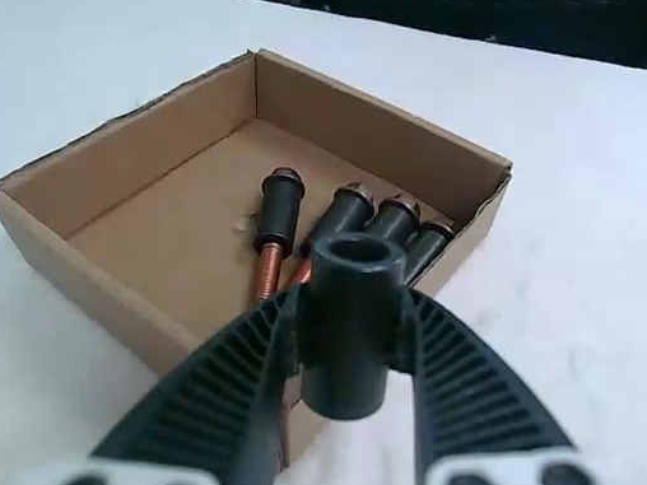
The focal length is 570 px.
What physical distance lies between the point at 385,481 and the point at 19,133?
259mm

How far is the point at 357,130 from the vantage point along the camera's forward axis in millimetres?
292

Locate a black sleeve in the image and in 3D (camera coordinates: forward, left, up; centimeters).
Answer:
(348, 332), at (11.9, -0.5, -1.9)

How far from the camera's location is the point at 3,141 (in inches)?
12.20

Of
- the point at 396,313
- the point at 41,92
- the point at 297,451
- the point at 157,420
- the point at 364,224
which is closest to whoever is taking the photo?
the point at 157,420

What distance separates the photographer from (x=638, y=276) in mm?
256

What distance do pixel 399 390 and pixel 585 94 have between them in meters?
0.254

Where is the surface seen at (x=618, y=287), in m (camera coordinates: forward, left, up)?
(0.251, -0.132, -0.020)

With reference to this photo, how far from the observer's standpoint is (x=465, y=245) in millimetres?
242

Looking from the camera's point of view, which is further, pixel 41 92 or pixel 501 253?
pixel 41 92

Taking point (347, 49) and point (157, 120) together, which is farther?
point (347, 49)

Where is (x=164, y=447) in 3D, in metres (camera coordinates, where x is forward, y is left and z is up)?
(0.086, 0.023, -0.029)

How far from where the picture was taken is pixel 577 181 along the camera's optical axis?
302mm

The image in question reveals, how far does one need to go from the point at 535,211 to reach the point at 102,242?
0.206 meters

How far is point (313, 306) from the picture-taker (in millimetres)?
122

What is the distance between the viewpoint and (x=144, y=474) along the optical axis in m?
0.079

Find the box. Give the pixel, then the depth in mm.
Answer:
(135, 168), 277 mm

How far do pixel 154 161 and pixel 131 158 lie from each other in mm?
13

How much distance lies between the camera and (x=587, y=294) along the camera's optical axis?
248 mm
